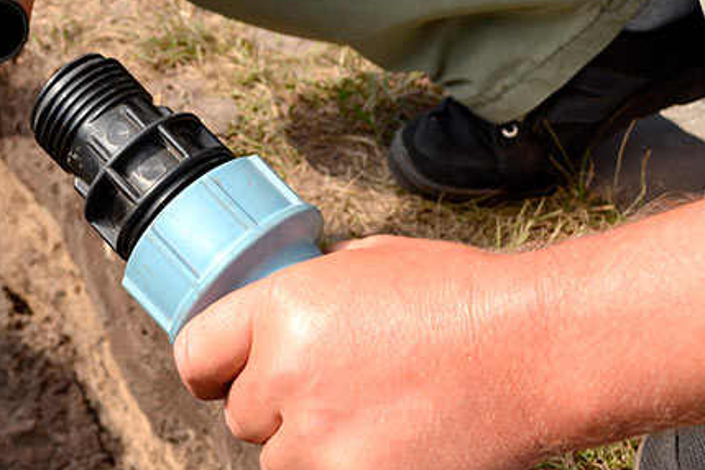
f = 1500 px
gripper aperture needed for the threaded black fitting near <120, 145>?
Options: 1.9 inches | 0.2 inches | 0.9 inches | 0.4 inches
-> 1.9 inches
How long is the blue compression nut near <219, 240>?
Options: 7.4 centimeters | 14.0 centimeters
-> 7.4 centimeters
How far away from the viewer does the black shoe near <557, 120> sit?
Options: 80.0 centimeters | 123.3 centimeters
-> 80.0 centimeters
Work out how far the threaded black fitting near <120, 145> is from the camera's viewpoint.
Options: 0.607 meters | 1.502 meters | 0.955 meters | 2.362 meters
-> 0.607 meters
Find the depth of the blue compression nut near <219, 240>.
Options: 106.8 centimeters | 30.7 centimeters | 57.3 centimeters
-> 57.3 centimeters
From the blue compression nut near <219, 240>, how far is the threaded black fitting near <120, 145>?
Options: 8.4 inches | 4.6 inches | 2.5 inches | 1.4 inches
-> 2.5 inches
